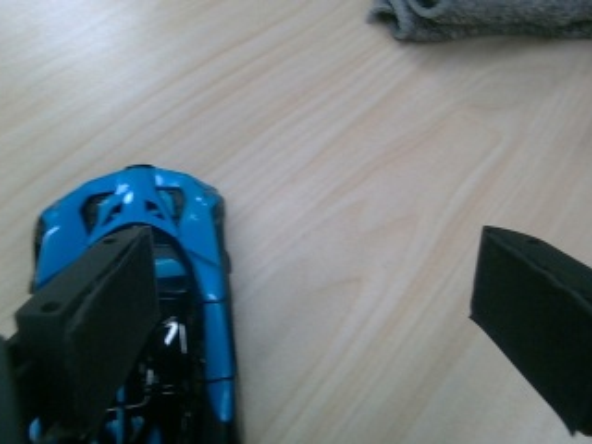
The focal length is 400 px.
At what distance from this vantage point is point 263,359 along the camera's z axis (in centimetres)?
15.0

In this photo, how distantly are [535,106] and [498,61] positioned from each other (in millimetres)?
35

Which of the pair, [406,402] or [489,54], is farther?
[489,54]

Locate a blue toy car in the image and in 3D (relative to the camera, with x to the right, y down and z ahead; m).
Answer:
[204, 259], at (-0.032, 0.013, 0.137)

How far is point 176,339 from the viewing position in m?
0.120

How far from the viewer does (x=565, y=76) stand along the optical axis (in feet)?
0.786

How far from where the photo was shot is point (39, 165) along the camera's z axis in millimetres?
172

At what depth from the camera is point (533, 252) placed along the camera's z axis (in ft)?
0.259

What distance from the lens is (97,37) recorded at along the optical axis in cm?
20.9

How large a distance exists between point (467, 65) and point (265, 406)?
21.0 cm

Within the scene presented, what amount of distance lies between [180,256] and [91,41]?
0.149 meters

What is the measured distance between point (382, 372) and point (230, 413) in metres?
0.061

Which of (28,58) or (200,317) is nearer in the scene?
(200,317)

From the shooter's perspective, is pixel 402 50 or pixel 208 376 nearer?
pixel 208 376

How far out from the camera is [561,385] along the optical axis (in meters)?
0.068

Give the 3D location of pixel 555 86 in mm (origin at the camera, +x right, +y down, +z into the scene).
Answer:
(148, -77, 235)

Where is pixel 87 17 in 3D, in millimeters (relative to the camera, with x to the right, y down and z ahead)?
(-115, -113, 215)

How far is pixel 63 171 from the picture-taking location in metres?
0.173
